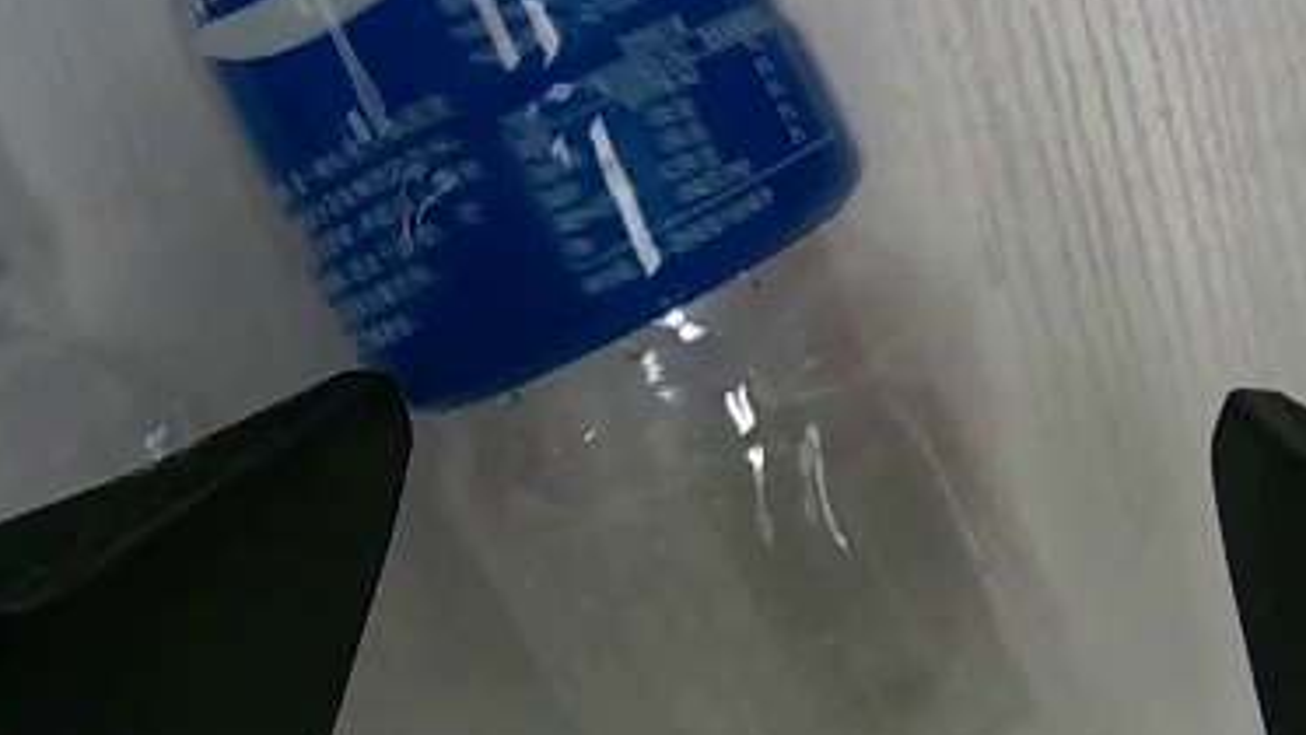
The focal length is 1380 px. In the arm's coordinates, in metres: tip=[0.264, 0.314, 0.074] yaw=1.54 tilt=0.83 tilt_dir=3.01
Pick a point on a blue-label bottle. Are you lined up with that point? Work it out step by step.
Blue-label bottle: at (495, 61)
Where the gripper would land if lowered straight down: (779, 356)
Error right in the picture ≈ -0.032 m
Error up in the picture ≈ 0.039 m
Picture right, in the arm's axes = (cos(yaw), sin(yaw)) = (cos(1.54), sin(1.54)) = (0.031, 1.000)
Picture up, in the arm's axes = (-sin(yaw), cos(yaw)) = (-1.000, 0.031)
Move = error right × picture right + error up × picture up = -0.032 × (0.031, 1.000) + 0.039 × (-1.000, 0.031) = (-0.040, -0.031) m
Goal = tip + move = (0.264, 0.314) + (-0.040, -0.031) = (0.224, 0.283) m
Distance to move = √((-0.040)² + (-0.031)²) = 0.051 m
Lined up (within 0.02 m)? 0.051 ≥ 0.02, so no
